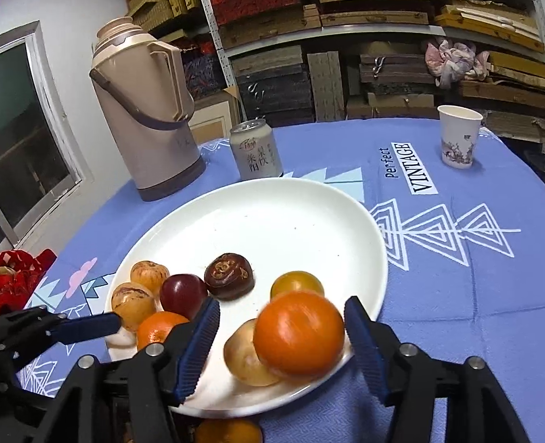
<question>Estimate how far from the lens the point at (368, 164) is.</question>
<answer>344 mm</answer>
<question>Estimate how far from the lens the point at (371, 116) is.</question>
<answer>1128 mm</answer>
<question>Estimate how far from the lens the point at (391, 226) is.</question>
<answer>232 mm</answer>
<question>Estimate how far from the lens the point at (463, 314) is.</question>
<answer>135 mm</answer>
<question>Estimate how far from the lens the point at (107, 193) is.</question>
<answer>1240 mm</answer>
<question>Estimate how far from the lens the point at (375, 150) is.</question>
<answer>375 mm</answer>
